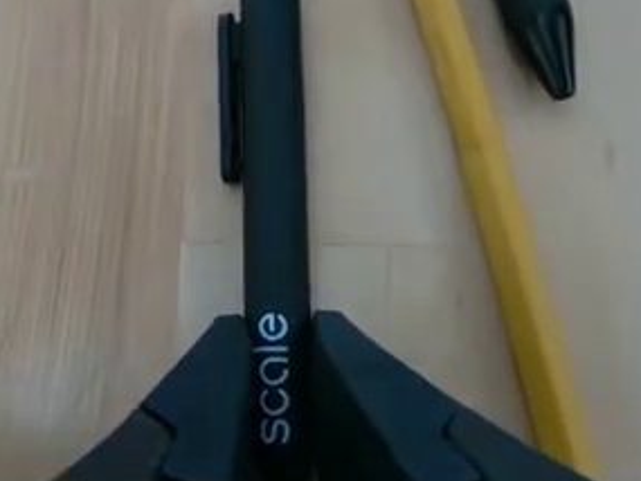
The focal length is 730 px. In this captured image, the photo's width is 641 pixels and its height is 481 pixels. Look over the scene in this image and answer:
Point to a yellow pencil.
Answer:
(475,178)

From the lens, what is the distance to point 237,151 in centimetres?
10.8

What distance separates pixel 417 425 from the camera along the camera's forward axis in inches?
2.87

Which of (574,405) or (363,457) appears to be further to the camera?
(574,405)

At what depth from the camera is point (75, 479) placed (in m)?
0.059

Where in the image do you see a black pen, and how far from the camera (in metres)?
[271, 153], 0.102 metres

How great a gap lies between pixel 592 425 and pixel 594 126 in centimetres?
4.3

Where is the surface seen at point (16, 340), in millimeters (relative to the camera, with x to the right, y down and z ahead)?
(-45, 15, 103)

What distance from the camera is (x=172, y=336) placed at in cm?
10.4

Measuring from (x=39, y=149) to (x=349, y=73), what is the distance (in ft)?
0.163

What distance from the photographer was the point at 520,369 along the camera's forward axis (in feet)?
0.345

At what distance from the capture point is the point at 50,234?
0.349 ft

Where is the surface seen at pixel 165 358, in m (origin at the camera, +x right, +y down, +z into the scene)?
(-0.022, 0.017, 0.103)

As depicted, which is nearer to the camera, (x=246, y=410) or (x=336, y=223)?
(x=246, y=410)

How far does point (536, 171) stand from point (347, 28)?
3.6 cm

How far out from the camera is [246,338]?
0.096 m

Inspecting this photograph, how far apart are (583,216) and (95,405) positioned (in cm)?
7.5

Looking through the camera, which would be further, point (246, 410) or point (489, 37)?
point (489, 37)

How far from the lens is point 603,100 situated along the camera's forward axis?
115 millimetres
